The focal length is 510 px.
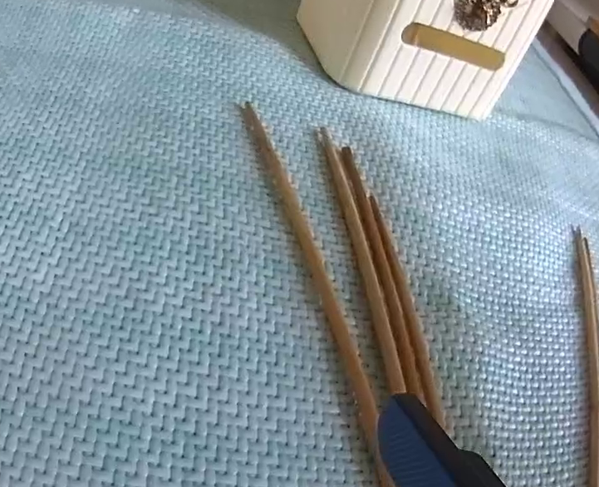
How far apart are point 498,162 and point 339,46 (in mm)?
156

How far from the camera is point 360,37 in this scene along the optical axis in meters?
0.340

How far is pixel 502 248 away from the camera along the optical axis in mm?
318

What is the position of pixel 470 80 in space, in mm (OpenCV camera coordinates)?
(141, -126, 380)

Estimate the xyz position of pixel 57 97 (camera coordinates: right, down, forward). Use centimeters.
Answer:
(-13.6, -8.6, 26.4)

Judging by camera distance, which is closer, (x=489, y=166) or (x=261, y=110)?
(x=261, y=110)

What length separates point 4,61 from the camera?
27.0 centimetres

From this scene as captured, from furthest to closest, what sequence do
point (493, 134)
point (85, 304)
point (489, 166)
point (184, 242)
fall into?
point (493, 134), point (489, 166), point (184, 242), point (85, 304)

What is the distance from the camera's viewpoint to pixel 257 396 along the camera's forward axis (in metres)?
0.196

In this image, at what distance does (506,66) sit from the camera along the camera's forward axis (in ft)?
1.227

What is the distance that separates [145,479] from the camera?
6.27 inches

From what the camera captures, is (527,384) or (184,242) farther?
(527,384)

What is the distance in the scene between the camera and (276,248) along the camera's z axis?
24.8 cm

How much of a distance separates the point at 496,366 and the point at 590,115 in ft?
1.608

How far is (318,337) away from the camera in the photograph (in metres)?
0.224

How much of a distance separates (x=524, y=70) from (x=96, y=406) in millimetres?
616

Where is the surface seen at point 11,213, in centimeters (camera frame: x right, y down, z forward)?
(-12.8, -1.4, 20.4)

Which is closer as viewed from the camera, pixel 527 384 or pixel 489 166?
pixel 527 384

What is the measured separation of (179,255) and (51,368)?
78mm

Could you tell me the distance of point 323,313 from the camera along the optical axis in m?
0.233

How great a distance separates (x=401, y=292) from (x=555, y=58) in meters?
0.640

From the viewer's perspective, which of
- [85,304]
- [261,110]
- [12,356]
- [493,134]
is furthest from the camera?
[493,134]

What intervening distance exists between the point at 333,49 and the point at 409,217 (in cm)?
14.8
